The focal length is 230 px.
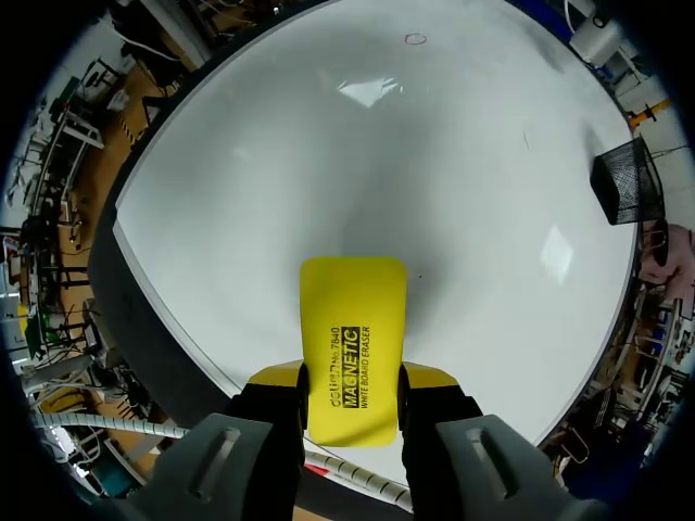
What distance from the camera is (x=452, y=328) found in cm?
14.8

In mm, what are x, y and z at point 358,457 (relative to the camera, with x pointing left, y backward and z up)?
(-5, -150, -170)

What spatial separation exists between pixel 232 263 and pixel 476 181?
0.192m

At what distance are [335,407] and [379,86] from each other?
0.746 ft

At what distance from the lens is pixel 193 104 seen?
154 millimetres

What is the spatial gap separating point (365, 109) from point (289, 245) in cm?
12.1

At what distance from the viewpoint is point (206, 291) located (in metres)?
0.153

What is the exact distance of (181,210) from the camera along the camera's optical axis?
154mm

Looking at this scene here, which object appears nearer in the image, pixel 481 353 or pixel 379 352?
pixel 379 352

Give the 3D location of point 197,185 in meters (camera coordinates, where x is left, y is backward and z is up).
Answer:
(0.133, -0.153, 0.069)

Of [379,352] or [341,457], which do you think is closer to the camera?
[379,352]

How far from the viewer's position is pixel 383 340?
0.094 meters

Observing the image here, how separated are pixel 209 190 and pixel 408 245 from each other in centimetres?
16.2

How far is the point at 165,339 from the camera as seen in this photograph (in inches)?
6.08

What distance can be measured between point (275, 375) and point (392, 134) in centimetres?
16.9

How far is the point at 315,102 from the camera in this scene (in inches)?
5.92

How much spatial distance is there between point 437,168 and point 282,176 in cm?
11.2

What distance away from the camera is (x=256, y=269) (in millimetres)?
152

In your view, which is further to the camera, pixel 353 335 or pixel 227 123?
pixel 227 123

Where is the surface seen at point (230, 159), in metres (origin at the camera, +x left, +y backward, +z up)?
(0.099, -0.152, 0.087)

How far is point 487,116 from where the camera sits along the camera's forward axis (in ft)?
0.479
